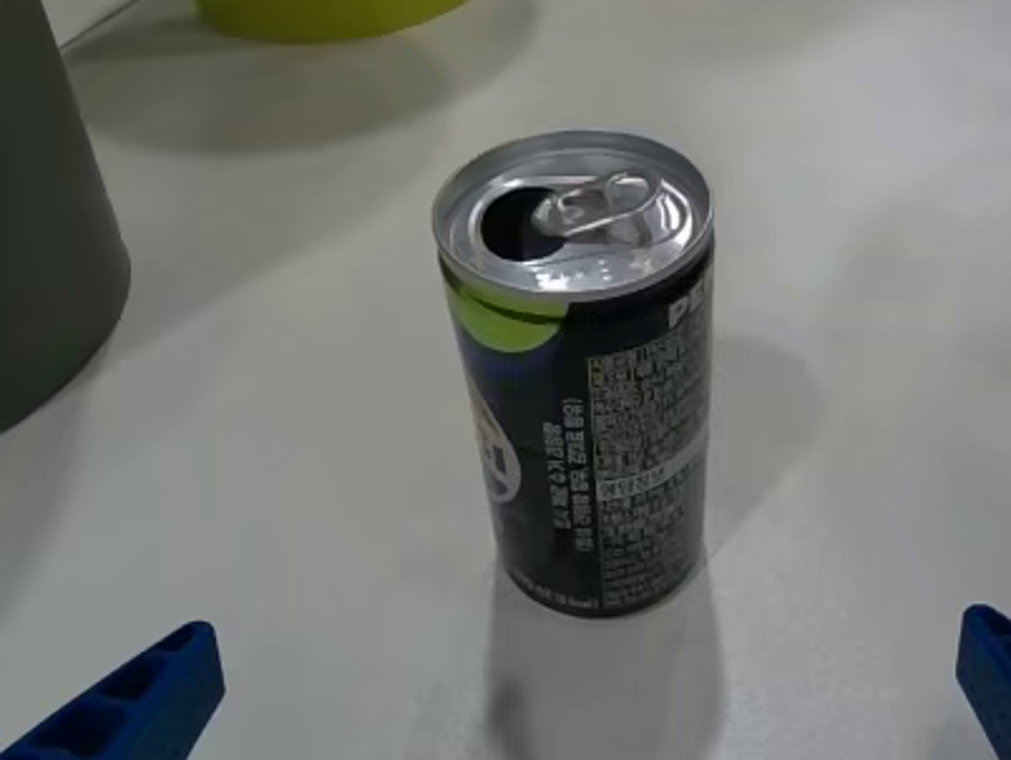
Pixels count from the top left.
- Quick one: is the can under 10 cm wide? (yes/no)
- yes
- Can you tell how far the can is from the camera?
- 17.9 cm
